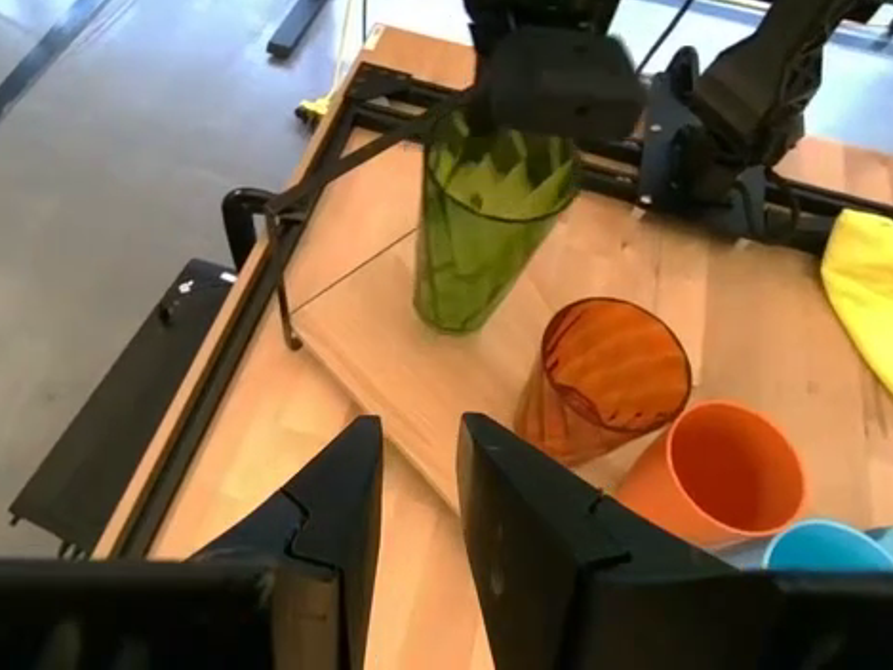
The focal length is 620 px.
Must the end effector translate rightward to align with the green tumbler at <480, 233>?

yes

What's the distance from my viewpoint to the green tumbler at <480, 233>? Tell me briefly.

14.5 inches.

